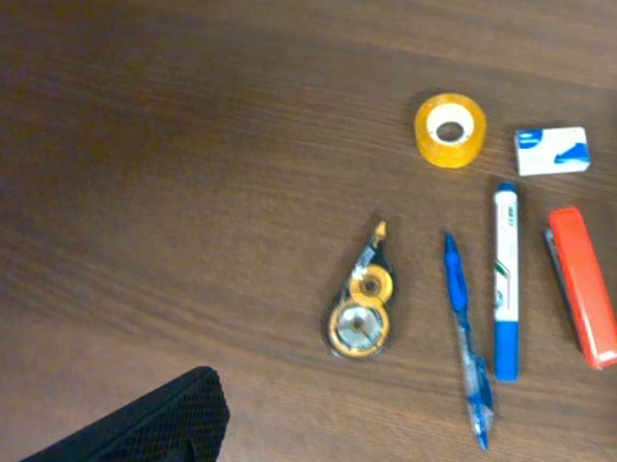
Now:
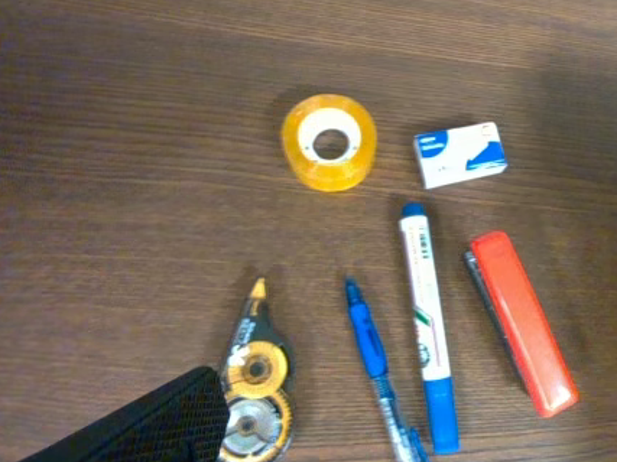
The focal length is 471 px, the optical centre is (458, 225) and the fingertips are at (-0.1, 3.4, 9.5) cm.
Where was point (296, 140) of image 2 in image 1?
[425, 126]
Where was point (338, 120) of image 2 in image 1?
[458, 115]
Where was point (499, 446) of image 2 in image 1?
[551, 391]
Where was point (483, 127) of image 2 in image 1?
[573, 131]
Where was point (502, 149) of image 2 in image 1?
[587, 150]
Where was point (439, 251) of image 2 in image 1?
[524, 225]
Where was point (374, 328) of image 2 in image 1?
[462, 275]
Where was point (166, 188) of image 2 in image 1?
[327, 150]
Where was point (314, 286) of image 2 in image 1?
[421, 236]
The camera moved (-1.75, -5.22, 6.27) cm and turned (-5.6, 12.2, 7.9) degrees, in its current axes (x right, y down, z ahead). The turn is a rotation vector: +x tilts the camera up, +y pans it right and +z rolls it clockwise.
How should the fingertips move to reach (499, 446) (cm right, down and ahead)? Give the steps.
Same point in image 1: (551, 391)
Lens distortion: small
Corrected for the turn = (551, 391) rotated by (5.6, -12.2, -7.9) degrees = (466, 331)
Parallax in y = 331 - 446 = -115 px
Pixels from centre = 331 - 225 = 106 px
Depth = (focal length × move down - pixels from centre × move ahead) / parallax = (471 × (-5.22) - 106 × 6.27) / (-115) = (-2458.62 - 664.62) / (-115) = -3123.24 / (-115) = 27.2 cm
Right of the camera ≈ 2.3 cm
Down from the camera ≈ 12.9 cm
From the fingertips = (right, down, depth) - fingertips = (2.3, 12.9, 27.2) - (-0.1, 3.4, 9.5) = (2.4, 9.5, 17.7) cm
Would closing now pinch that exact spot? no
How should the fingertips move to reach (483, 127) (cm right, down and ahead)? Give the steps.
Same point in image 1: (573, 131)
Lens distortion: small
Corrected for the turn = (573, 131) rotated by (5.6, -12.2, -7.9) degrees = (455, 77)
Parallax in y = 77 - 127 = -50 px
Pixels from centre = 77 - 225 = -148 px
Depth = (focal length × move down - pixels from centre × move ahead) / parallax = (471 × (-5.22) - (-148) × 6.27) / (-50) = (-2458.62 - (-927.96)) / (-50) = -1530.66 / (-50) = 30.6 cm
Right of the camera = (x - centre x) × depth / focal length = (483 - 458) × 30.6 / 471 = 1.6 cm
Down from the camera = (y - centre y) × depth / focal length = (127 - 225) × 30.6 / 471 = -6.4 cm
From the fingertips = (right, down, depth) - fingertips = (1.6, -6.4, 30.6) - (-0.1, 3.4, 9.5) = (1.7, -9.8, 21.1) cm
Would closing now pinch that exact spot? no
